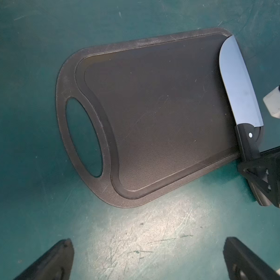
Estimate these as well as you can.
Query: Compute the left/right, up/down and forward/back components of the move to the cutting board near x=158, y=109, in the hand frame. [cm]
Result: Right by 1.2cm, up by 3.2cm and forward by 15.9cm.
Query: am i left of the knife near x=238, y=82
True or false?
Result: True.
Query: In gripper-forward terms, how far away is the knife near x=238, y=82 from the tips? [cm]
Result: 21.3cm.
